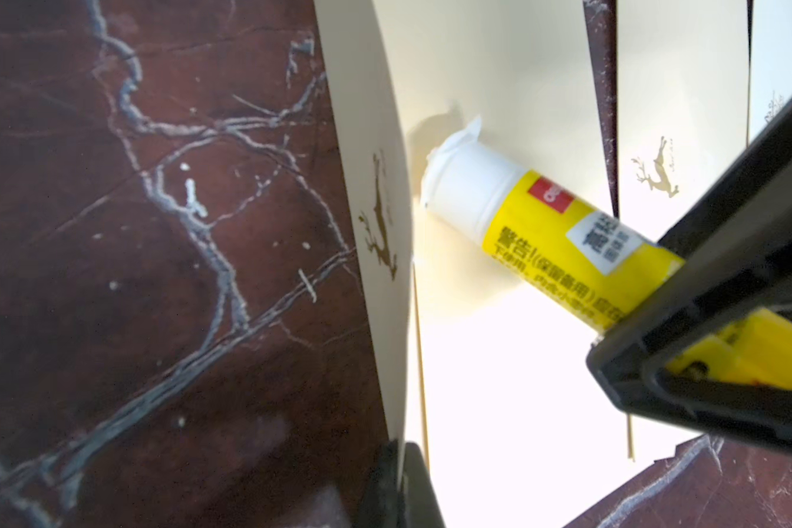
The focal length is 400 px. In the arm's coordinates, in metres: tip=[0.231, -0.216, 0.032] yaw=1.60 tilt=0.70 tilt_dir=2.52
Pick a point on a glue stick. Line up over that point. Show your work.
Glue stick: pixel (553, 225)
Spot straight below the gripper: (364, 429)
Gap right in the picture ~ 0.034 m
Gap up in the picture ~ 0.052 m
Picture right, in the arm's axes = (cos(yaw), sin(yaw)) = (cos(1.60), sin(1.60)) = (-0.029, 1.000)
Picture up, in the arm's axes = (-sin(yaw), cos(yaw)) = (-1.000, -0.029)
Move = gap right * picture right + gap up * picture up = 0.034 * (-0.029, 1.000) + 0.052 * (-1.000, -0.029) = (-0.053, 0.032) m
New position = tip + move = (0.231, -0.216) + (-0.053, 0.032) = (0.178, -0.184) m
Distance to move = sqrt((-0.053)**2 + 0.032**2) = 0.062 m
Already lined up (within 0.02 m)? 0.062 >= 0.02, so no
